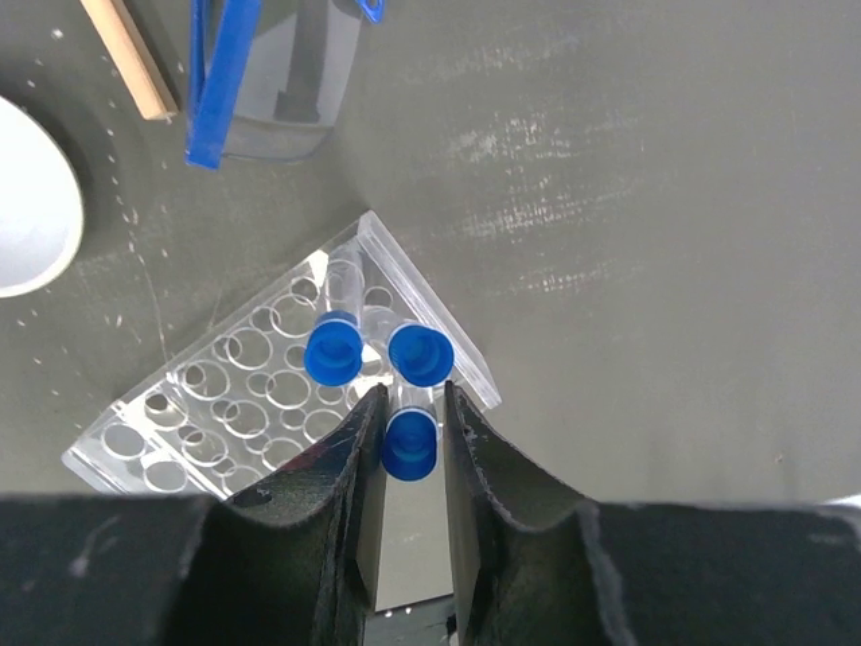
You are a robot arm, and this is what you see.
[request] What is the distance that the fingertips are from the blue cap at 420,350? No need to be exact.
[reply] approximately 4 cm
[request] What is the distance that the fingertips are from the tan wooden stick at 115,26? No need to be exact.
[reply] approximately 14 cm
